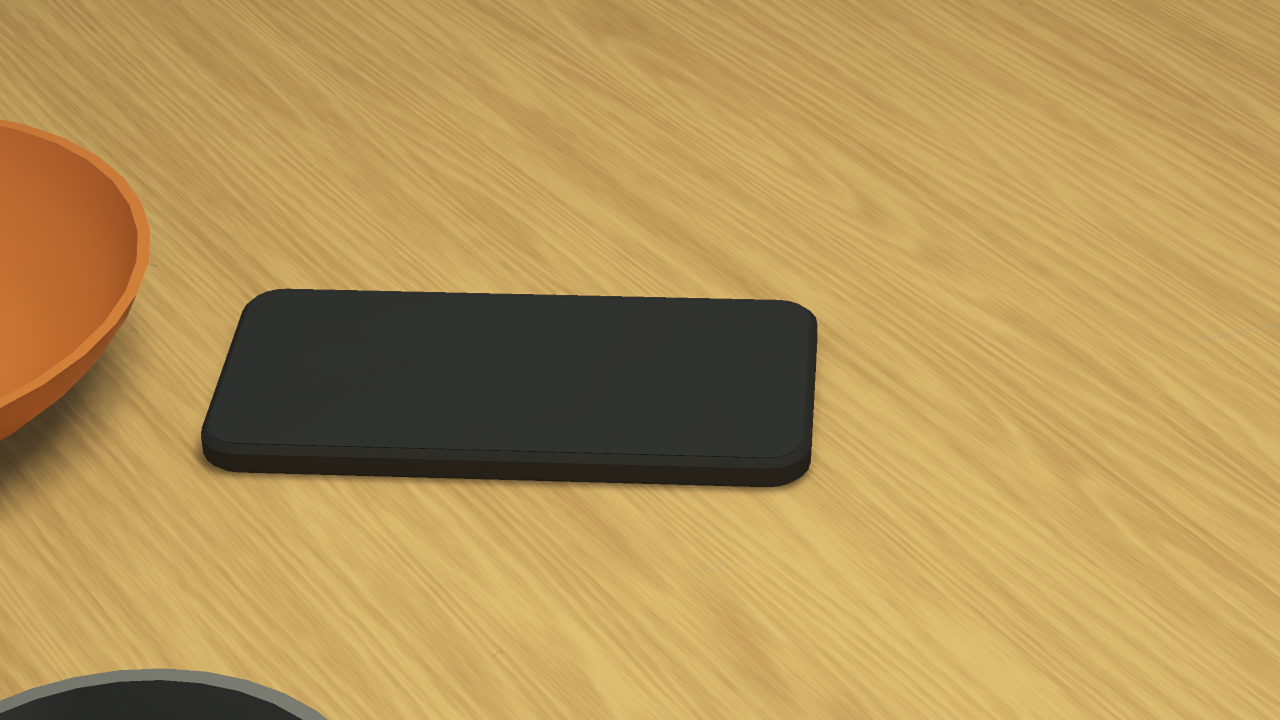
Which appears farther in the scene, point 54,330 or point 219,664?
point 54,330

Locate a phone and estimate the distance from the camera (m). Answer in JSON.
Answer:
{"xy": [517, 388], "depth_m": 0.688}

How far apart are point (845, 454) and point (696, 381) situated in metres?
0.040

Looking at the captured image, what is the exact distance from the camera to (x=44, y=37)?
858 mm

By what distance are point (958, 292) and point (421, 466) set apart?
151 mm

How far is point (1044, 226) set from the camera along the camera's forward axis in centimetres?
75.7

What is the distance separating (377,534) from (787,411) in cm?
10.1

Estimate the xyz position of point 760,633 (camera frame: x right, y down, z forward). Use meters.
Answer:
(0.026, 0.059, 0.624)

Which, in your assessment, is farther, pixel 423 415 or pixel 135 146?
pixel 135 146

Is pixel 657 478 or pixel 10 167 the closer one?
pixel 657 478

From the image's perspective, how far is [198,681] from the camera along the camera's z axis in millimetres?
486

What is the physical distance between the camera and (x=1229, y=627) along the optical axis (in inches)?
24.49

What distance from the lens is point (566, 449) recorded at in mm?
667

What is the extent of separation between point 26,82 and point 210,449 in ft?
0.672

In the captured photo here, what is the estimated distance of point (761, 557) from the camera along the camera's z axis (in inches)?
25.43

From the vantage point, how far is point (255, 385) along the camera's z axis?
2.270 ft

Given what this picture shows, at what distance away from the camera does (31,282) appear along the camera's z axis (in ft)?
2.394

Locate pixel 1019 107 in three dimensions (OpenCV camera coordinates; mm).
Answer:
(106, -71, 808)
